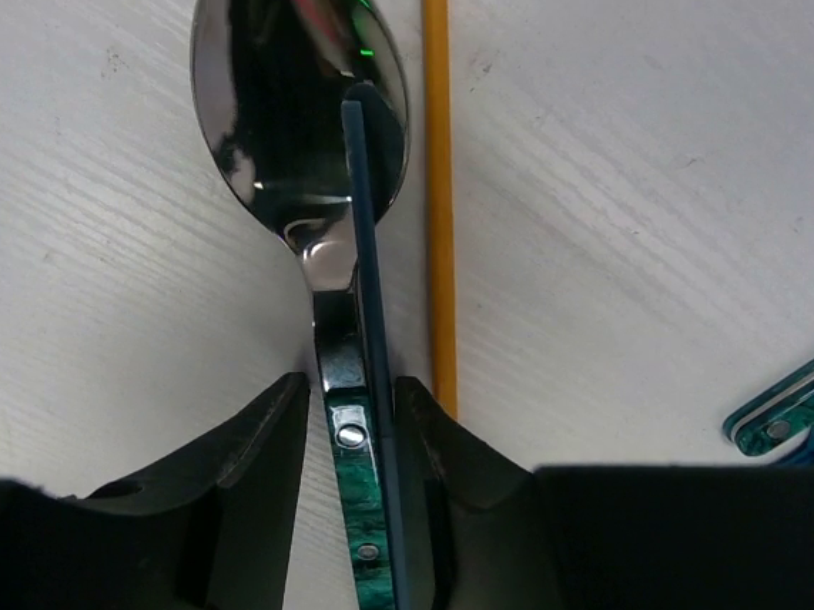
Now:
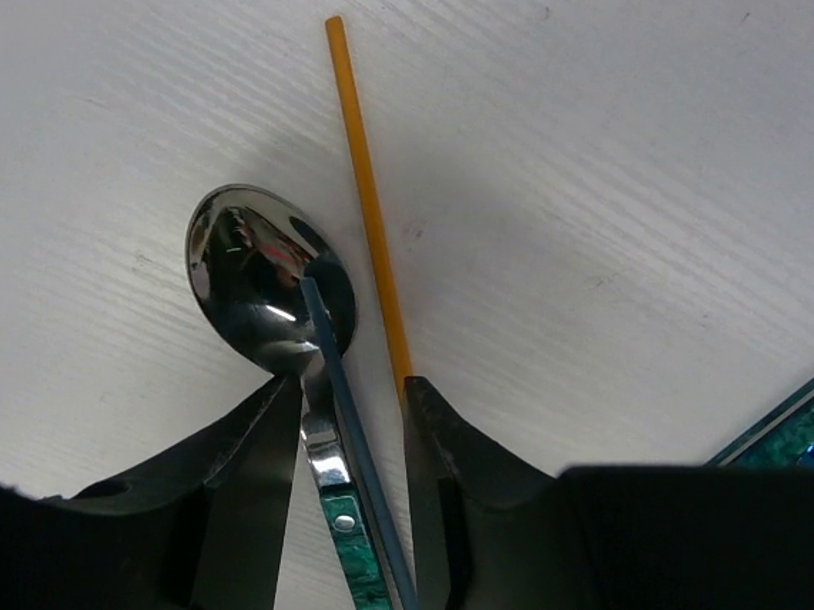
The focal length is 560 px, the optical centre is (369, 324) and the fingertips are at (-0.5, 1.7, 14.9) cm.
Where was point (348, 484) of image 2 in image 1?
[360, 389]
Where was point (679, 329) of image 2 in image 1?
[767, 232]
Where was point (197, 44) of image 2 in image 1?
out of view
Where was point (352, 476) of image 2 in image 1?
[367, 380]
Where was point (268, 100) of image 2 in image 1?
out of view
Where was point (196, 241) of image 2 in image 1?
[209, 25]
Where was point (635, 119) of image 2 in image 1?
out of view
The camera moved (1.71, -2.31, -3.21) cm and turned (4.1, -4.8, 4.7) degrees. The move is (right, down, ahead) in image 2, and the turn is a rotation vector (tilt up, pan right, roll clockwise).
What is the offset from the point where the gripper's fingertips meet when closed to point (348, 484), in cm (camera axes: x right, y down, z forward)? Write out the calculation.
Same point in image 1: (360, 389)
Lens distortion: small
Corrected for the turn = (360, 389) rotated by (-4.1, 4.8, -4.7) degrees = (414, 429)
Parallax in x = 414 − 348 = 66 px
Pixels from centre = 414 − 369 = 45 px
Depth = (focal length × move right − pixels from centre × move ahead) / parallax = (560 × 1.71 − 45 × (-3.21)) / 66 = (957.6 − (-144.45)) / 66 = 1102.05 / 66 = 16.7 cm
Right of the camera = (x − centre x) × depth / focal length = (348 − 369) × 16.7 / 560 = -0.6 cm
Down from the camera = (y − centre y) × depth / focal length = (484 − 324) × 16.7 / 560 = 4.8 cm
Offset = (right, down, depth) − fingertips = (-0.6, 4.8, 16.7) − (-0.5, 1.7, 14.9) = (-0.1, 3.1, 1.8) cm
Between the fingers? no
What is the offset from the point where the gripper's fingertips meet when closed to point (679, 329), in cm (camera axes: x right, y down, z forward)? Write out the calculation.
Same point in image 1: (767, 232)
Lens distortion: small
Corrected for the turn = (767, 232) rotated by (-4.1, 4.8, -4.7) degrees = (829, 232)
Parallax in x = 829 − 679 = 150 px
Pixels from centre = 829 − 369 = 460 px
Depth = (focal length × move right − pixels from centre × move ahead) / parallax = (560 × 1.71 − 460 × (-3.21)) / 150 = (957.6 − (-1476.6)) / 150 = 2434.2 / 150 = 16.2 cm
Right of the camera = (x − centre x) × depth / focal length = (679 − 369) × 16.2 / 560 = 9.0 cm
Down from the camera = (y − centre y) × depth / focal length = (329 − 324) × 16.2 / 560 = 0.1 cm
Offset = (right, down, depth) − fingertips = (9.0, 0.1, 16.2) − (-0.5, 1.7, 14.9) = (9.5, -1.6, 1.3) cm
Between the fingers? no
